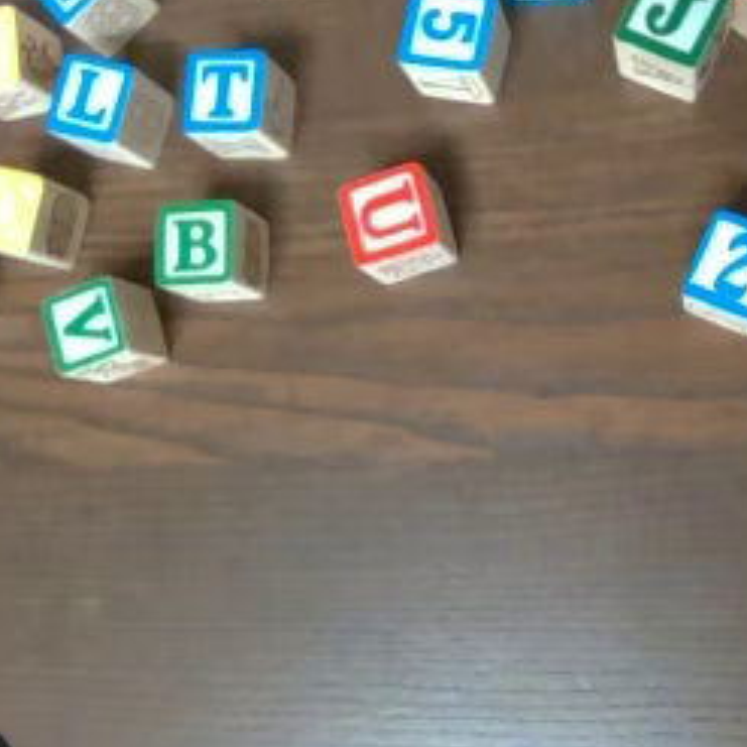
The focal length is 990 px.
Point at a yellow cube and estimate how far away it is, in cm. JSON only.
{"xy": [25, 219], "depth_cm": 36.0}
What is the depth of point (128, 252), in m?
0.384
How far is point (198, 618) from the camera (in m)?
0.370
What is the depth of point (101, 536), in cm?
38.0
